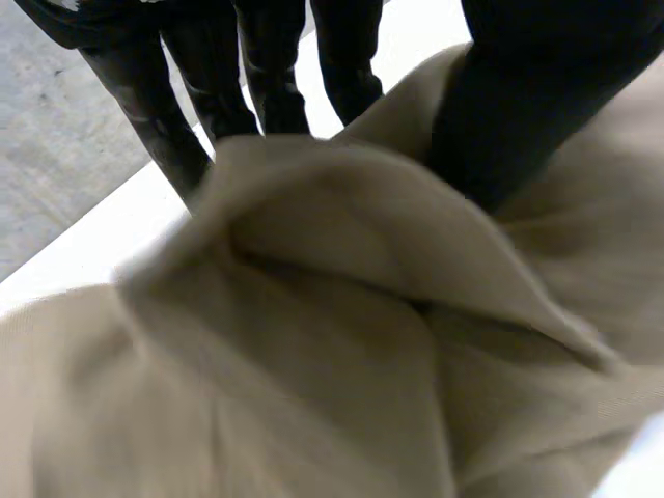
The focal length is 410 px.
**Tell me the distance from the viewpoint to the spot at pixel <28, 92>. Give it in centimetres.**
53.6 centimetres

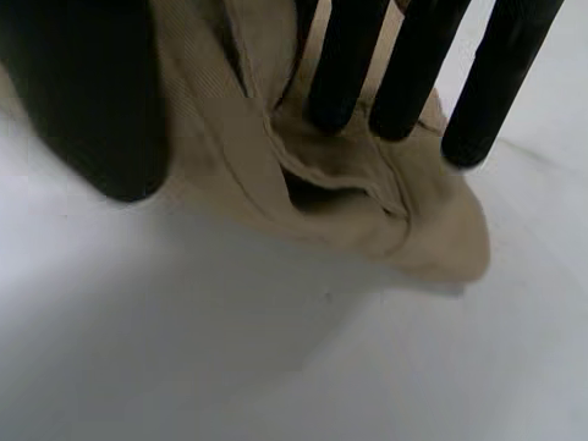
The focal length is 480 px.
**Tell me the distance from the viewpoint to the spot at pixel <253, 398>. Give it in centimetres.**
13.1 centimetres

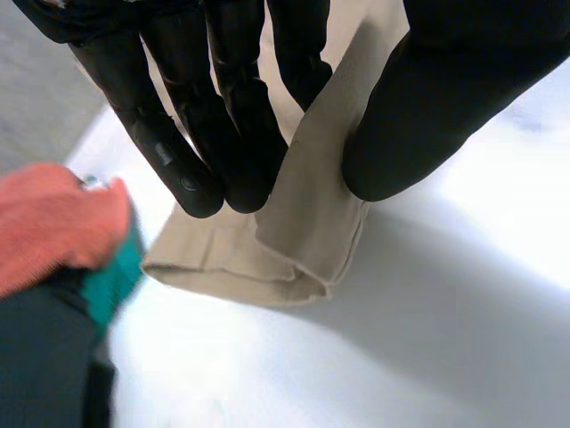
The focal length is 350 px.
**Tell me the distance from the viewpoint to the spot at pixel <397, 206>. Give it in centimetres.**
21.0 centimetres

